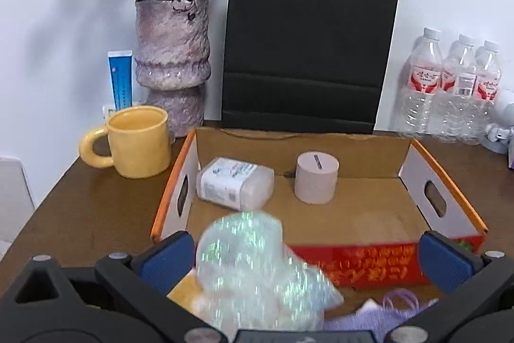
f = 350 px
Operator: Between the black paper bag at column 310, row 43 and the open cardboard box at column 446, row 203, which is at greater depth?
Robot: I think the black paper bag.
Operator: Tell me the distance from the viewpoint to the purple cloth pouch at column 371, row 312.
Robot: Depth: 275mm.
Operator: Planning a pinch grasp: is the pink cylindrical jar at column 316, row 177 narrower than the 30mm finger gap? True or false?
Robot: False.
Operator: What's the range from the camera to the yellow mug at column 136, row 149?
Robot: Roughly 446mm from the viewpoint.
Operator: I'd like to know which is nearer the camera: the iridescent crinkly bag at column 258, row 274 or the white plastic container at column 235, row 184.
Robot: I'd say the iridescent crinkly bag.
